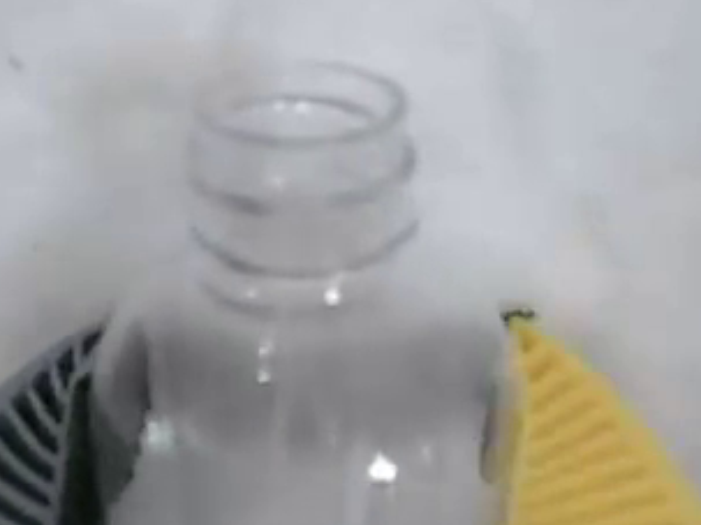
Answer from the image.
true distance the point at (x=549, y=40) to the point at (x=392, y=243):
3 cm
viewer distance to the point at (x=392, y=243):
11 cm
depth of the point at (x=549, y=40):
11 cm
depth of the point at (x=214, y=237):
11 cm
